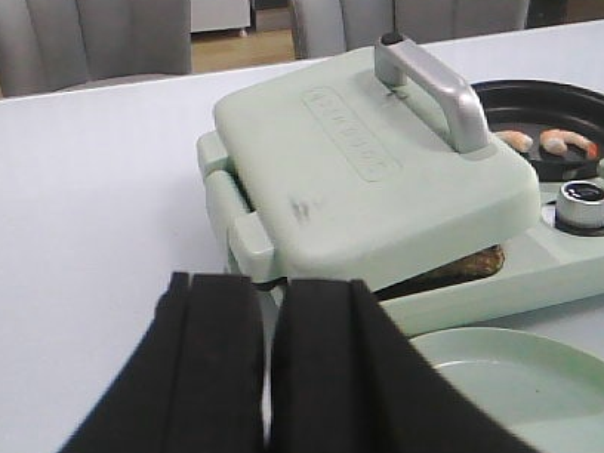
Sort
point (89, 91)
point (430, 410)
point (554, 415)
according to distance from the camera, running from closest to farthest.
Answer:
point (430, 410) → point (554, 415) → point (89, 91)

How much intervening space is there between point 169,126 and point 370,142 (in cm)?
36.5

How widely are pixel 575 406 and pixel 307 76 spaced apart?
1.035 ft

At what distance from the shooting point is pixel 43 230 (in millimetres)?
631

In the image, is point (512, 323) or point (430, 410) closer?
point (430, 410)

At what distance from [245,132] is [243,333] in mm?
460

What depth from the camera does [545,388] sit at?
1.499 ft

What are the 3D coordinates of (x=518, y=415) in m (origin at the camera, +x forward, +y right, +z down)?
(0.441, 0.125, 0.108)

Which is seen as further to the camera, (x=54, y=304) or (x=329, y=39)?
(x=329, y=39)

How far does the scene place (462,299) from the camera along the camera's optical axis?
461 mm

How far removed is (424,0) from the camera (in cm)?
145.6

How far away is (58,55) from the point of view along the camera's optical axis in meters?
1.680

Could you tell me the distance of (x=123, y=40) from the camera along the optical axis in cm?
173.8

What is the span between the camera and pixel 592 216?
1.625 ft

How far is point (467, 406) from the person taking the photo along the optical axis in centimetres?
8.3

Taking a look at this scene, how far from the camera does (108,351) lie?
1.642ft

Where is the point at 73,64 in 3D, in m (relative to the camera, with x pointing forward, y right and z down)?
(1.717, -0.554, -0.392)

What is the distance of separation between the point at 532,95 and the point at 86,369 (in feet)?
1.495

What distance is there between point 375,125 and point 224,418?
0.445 metres

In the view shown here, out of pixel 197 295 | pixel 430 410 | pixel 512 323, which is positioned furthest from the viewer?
pixel 512 323

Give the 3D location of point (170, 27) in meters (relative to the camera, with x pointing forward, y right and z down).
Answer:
(1.703, -0.315, -0.478)

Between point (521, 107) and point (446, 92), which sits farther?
point (521, 107)

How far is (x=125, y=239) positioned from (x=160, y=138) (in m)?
0.195
